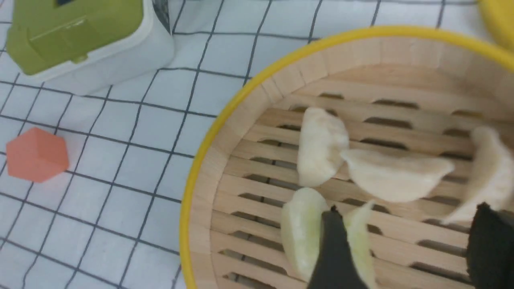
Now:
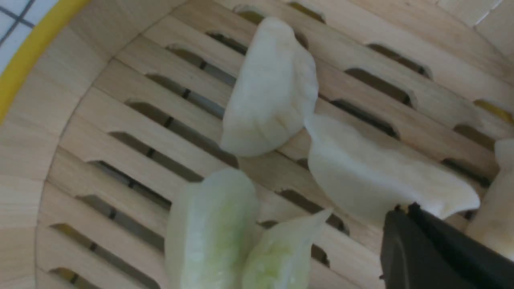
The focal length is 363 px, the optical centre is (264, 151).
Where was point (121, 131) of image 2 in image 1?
[244, 193]
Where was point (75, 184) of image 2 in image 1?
[226, 228]
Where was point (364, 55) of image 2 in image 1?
[373, 108]
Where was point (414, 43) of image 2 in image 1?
[400, 92]
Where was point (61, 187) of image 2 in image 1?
[219, 231]
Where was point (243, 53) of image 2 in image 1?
[299, 130]
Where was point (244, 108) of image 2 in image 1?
[306, 157]
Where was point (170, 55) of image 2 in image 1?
[261, 143]
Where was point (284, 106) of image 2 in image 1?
[328, 150]
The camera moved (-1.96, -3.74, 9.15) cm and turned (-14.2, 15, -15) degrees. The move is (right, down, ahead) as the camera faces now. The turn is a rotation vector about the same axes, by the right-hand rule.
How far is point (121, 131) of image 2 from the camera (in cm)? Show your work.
Same point in image 1: (244, 193)
Lens distortion: small
With the camera's turn undone = (244, 193) rotated by (14.2, -15, 15) degrees = (146, 83)
Parallax in y = 83 - 131 = -48 px
Pixels from centre = 83 - 151 = -68 px
Depth = (focal length * move down - pixels from centre * move ahead) / parallax = (363 * (-3.74) - (-68) * 9.15) / (-48) = (-1357.62 - (-622.2)) / (-48) = -735.42 / (-48) = 15.3 cm
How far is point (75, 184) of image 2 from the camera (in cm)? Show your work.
Same point in image 1: (226, 228)
Lens distortion: small
With the camera's turn undone = (226, 228) rotated by (14.2, -15, 15) degrees = (119, 114)
Parallax in y = 114 - 184 = -70 px
Pixels from centre = 114 - 151 = -37 px
Depth = (focal length * move down - pixels from centre * move ahead) / parallax = (363 * (-3.74) - (-37) * 9.15) / (-70) = (-1357.62 - (-338.55)) / (-70) = -1019.07 / (-70) = 14.6 cm
